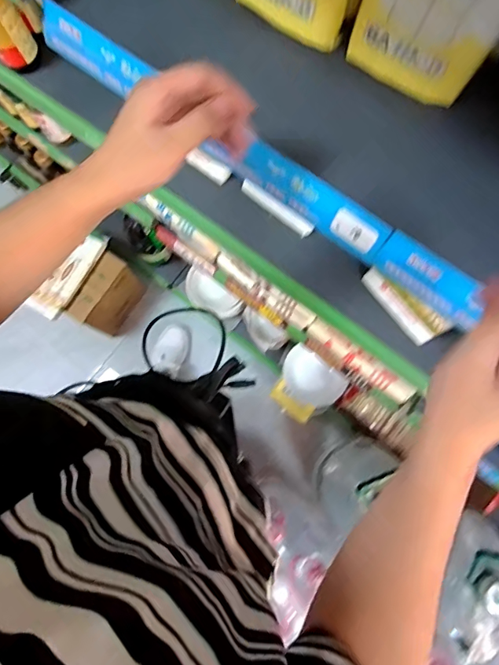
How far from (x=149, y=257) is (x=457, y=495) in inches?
44.06

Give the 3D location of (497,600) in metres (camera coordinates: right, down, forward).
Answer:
(0.475, 0.511, 0.875)

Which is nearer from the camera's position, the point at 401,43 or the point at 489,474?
the point at 401,43

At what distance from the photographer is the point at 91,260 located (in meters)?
1.209

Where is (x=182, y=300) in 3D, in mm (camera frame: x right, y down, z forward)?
(-212, -103, 1386)

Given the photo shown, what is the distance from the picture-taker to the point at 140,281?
1.368 metres

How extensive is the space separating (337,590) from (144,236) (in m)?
1.016

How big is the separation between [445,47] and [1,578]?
1.610 feet

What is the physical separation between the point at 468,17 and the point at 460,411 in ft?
1.046

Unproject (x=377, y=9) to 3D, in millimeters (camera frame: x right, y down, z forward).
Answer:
(116, -292, 385)

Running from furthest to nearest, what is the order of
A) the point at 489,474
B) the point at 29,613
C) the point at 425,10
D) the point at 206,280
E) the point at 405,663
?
the point at 206,280 → the point at 489,474 → the point at 425,10 → the point at 405,663 → the point at 29,613

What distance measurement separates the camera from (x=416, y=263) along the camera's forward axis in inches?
15.85

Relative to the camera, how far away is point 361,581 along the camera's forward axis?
338 mm

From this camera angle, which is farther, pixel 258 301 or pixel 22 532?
pixel 258 301

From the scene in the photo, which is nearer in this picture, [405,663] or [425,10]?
[405,663]

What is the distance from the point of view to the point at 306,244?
723 millimetres

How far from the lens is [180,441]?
0.453m

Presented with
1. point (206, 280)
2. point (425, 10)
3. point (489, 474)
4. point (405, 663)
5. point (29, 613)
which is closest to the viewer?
point (29, 613)

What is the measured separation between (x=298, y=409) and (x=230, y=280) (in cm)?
43.5

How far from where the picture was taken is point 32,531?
0.228m

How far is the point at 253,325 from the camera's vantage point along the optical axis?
1.213m

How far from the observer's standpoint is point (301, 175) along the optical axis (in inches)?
16.27

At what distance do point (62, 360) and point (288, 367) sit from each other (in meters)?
0.702
